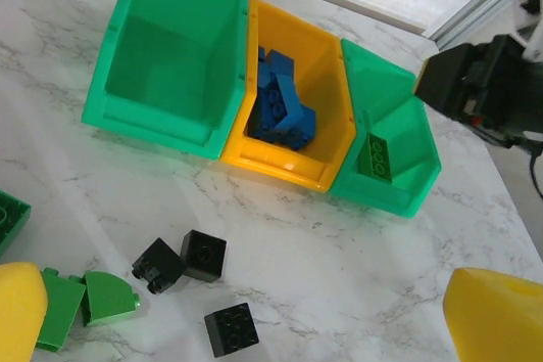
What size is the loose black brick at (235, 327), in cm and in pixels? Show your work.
Actual size ≈ 3.5 cm
Edge pixels: (209, 337), (253, 322)
Size in the image = sqrt((253 - 209)^2 + (337 - 322)^2) = 46 px
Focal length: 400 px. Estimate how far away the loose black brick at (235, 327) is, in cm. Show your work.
Distance = focal length * actual size / size in the image = 400 * 3.5 / 46 = 30.4 cm
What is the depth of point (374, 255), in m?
0.435
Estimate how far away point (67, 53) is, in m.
0.373
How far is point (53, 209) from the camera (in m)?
0.301
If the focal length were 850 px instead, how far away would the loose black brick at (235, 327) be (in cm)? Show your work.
Distance = focal length * actual size / size in the image = 850 * 3.5 / 46 = 64.7 cm
